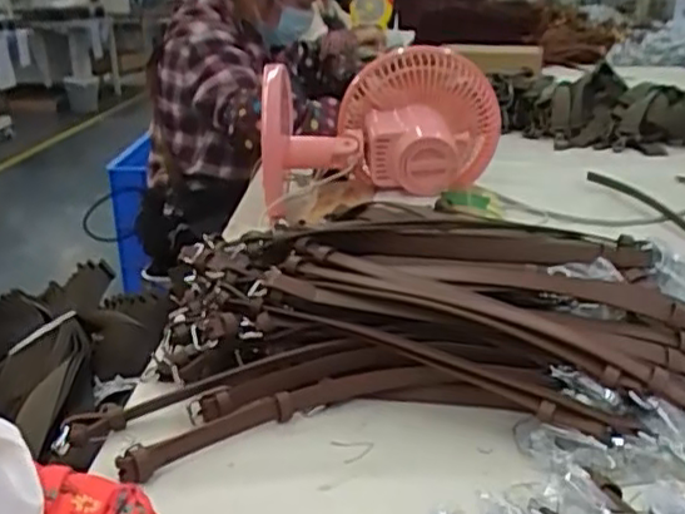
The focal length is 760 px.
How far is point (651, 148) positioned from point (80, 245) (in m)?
1.992

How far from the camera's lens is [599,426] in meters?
0.501

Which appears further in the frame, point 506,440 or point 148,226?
point 148,226

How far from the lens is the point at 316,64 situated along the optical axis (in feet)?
4.615

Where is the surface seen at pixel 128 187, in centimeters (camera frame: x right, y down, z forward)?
(-48.7, -15.8, 176.0)

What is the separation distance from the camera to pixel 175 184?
1.346m

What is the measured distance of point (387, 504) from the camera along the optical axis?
0.465m

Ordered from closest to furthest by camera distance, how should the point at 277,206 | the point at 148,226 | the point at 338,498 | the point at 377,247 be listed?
the point at 338,498 < the point at 377,247 < the point at 277,206 < the point at 148,226

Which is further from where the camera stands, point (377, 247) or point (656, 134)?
point (656, 134)

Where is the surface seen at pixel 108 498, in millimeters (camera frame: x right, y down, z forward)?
(-100, 104, 332)

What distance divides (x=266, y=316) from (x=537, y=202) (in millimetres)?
590

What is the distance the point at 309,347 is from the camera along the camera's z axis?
0.574 meters

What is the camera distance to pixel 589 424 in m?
0.502

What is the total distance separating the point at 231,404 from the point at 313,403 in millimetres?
61

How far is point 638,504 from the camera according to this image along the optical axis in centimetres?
46.0

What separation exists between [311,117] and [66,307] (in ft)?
1.516

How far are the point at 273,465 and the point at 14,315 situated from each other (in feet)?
2.313

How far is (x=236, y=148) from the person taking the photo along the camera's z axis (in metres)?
1.245

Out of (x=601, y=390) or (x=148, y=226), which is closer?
(x=601, y=390)

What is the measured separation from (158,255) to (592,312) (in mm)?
1055

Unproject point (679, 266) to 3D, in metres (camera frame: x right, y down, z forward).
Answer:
(0.273, 0.008, 0.610)

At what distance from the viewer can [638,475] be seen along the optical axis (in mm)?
486

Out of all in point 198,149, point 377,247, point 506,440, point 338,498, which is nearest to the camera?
point 338,498
